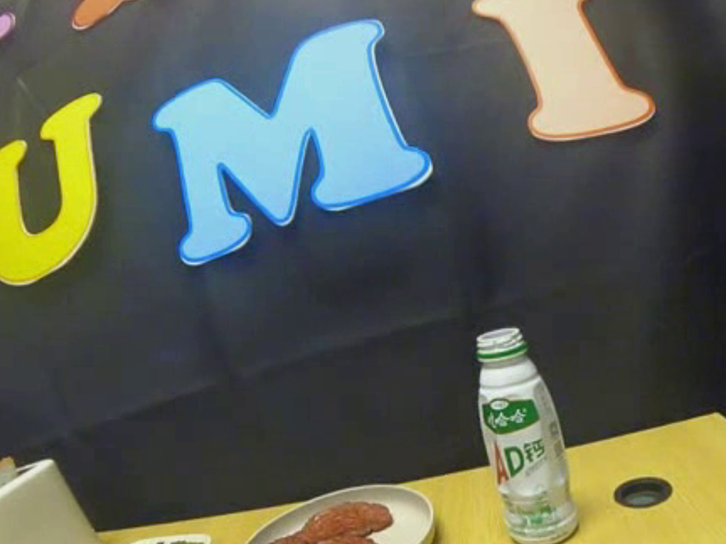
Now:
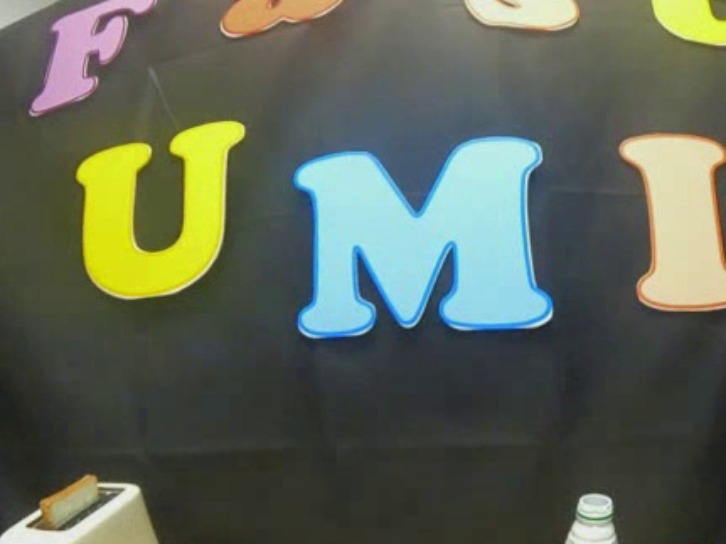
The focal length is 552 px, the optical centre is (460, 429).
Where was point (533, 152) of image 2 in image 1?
[374, 27]
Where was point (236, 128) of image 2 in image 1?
[94, 99]
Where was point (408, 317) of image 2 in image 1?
[283, 214]
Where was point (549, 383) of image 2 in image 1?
[453, 244]
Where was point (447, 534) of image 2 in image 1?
[384, 449]
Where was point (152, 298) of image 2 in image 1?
[48, 276]
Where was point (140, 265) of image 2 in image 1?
[32, 248]
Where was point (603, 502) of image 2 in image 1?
[507, 334]
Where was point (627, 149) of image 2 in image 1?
[479, 6]
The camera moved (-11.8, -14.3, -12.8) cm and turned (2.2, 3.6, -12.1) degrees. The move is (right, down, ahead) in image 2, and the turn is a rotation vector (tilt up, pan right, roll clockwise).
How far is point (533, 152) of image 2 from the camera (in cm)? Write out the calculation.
Match in image 1: (374, 27)
Lens distortion: too large to triangulate
Estimated depth ≈ 66.7 cm
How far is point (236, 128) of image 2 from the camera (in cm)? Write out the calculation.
Match in image 1: (94, 99)
Lens distortion: too large to triangulate
Estimated depth ≈ 66.3 cm
